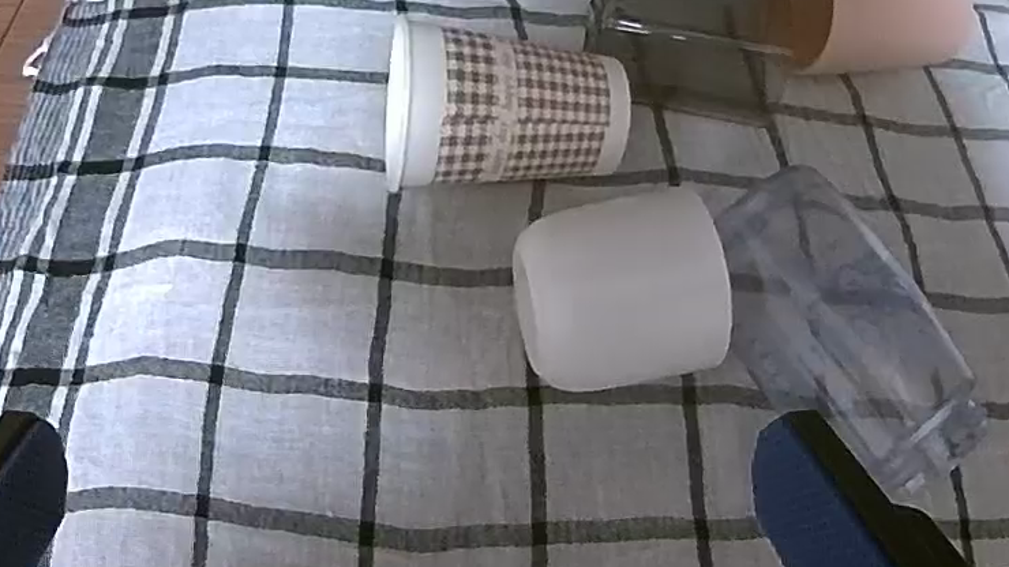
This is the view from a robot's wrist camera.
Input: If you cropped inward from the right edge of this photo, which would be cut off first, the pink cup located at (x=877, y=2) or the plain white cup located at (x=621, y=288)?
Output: the pink cup
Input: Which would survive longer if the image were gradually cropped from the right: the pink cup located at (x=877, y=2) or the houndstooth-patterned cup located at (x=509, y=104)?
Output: the houndstooth-patterned cup
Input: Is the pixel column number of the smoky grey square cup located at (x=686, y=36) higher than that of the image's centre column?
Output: yes
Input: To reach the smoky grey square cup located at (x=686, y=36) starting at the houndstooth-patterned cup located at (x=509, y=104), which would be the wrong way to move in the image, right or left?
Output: left
